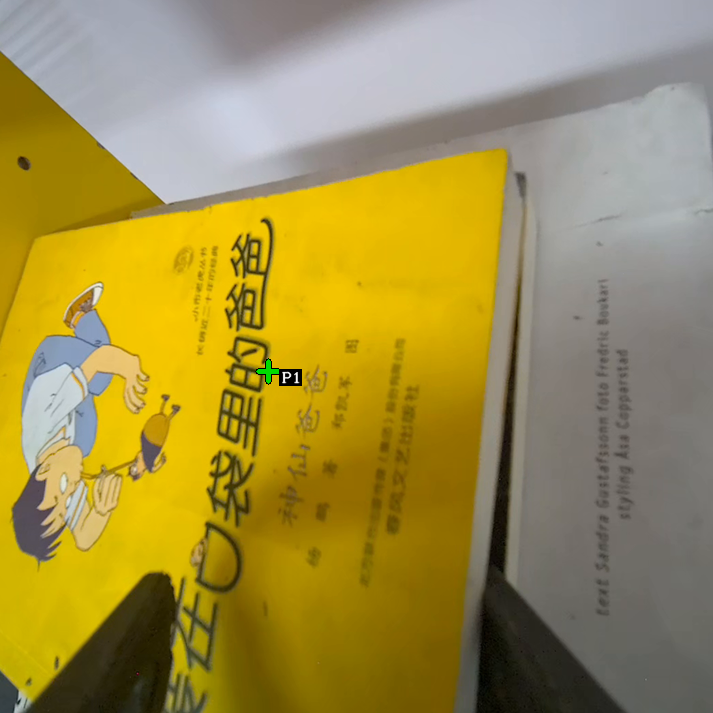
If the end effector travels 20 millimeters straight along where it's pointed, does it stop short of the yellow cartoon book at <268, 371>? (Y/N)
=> Y.
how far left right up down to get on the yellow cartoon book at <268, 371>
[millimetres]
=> 12 millimeters to the left, 32 millimeters up.
